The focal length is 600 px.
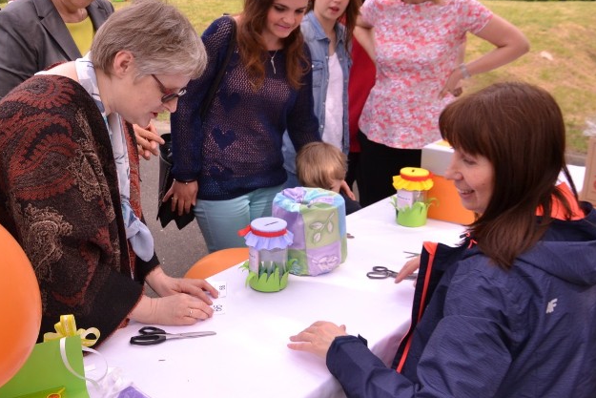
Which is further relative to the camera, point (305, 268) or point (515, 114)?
point (305, 268)

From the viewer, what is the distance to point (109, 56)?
1.43m

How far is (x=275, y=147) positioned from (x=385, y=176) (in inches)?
31.2

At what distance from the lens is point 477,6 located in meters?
2.76

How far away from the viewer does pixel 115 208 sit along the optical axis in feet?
5.00

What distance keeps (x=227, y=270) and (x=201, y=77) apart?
2.59 ft

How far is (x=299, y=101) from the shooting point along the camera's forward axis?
98.9 inches

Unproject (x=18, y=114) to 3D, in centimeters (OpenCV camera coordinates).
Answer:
(-62, -19, 132)

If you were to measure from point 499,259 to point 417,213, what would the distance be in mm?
1022

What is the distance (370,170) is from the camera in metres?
3.03

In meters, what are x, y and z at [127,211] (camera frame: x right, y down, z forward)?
(-0.46, 0.03, 1.61)

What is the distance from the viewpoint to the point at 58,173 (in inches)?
50.9

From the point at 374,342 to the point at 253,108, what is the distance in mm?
1143

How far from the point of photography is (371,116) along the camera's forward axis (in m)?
2.97

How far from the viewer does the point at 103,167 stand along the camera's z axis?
4.85ft

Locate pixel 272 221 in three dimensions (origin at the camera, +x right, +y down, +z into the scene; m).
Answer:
(-0.07, 0.07, 1.73)

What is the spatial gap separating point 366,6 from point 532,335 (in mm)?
2227

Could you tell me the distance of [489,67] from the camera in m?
3.10

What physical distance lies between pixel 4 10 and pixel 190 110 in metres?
0.80

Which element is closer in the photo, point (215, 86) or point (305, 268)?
point (305, 268)

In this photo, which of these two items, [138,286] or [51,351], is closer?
[51,351]

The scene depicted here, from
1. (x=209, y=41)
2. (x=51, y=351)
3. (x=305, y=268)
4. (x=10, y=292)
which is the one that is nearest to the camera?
(x=10, y=292)

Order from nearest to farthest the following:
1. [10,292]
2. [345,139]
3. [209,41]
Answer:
[10,292]
[209,41]
[345,139]
